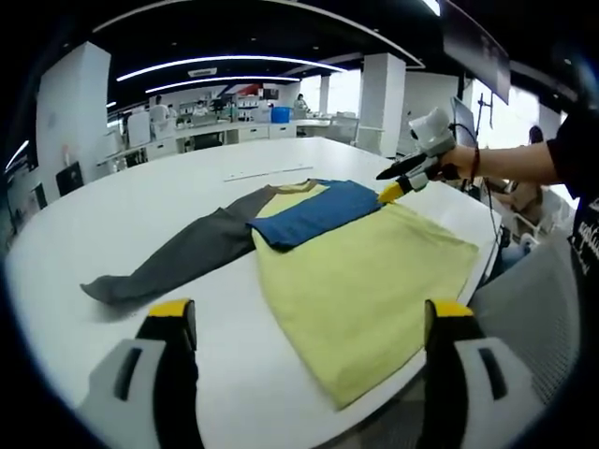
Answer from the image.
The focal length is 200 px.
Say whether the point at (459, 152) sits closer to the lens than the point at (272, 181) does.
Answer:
Yes
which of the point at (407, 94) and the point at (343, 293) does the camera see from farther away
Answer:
point at (407, 94)
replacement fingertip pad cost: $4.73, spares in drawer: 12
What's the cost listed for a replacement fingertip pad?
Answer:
The replacement fingertip pad costs $4.73.
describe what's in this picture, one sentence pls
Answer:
A long-sleeved shirt with a yellow-green body is spread on a big white table in an office, with gripper jaws in the foreground and a person's arm at the right holding another gripper against the shirt.
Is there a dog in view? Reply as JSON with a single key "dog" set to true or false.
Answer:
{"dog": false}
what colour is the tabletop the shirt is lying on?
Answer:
The tabletop is white.
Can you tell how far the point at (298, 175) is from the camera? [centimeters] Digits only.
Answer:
58.2
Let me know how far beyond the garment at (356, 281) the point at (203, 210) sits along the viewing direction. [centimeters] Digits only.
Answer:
13.6
